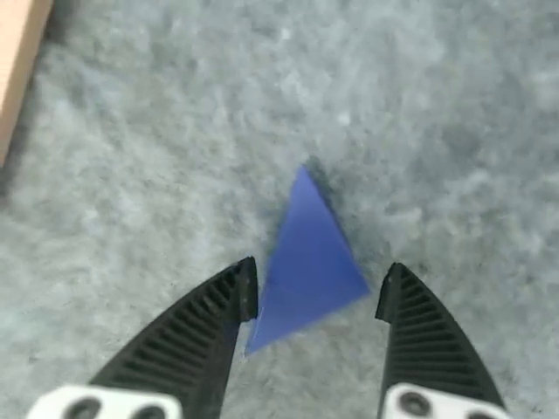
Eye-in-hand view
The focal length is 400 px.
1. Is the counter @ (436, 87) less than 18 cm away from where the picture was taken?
yes
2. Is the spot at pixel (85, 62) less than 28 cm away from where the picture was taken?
yes
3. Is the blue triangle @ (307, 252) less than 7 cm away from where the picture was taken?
no
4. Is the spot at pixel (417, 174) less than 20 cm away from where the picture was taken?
yes
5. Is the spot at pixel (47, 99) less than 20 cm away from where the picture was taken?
yes
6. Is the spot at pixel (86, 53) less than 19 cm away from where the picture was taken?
yes
